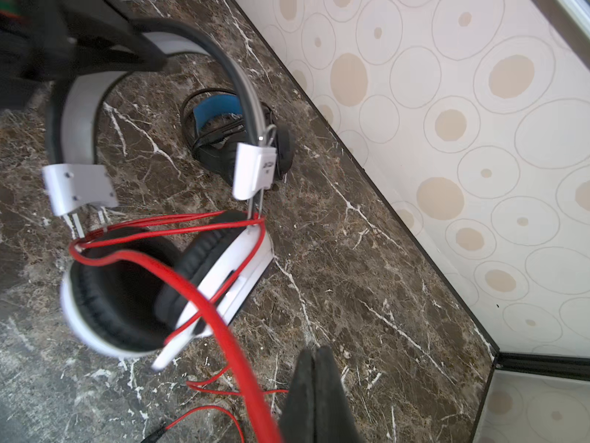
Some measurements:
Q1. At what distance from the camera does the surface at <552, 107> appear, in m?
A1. approx. 0.341 m

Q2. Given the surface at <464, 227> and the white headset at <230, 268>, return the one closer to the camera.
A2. the white headset at <230, 268>

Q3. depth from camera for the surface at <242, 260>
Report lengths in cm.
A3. approx. 18.1 cm

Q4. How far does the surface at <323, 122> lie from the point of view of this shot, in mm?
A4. approx. 640 mm

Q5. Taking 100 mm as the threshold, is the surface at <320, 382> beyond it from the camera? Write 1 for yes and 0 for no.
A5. 0

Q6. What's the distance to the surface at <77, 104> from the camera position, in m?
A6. approx. 0.196 m

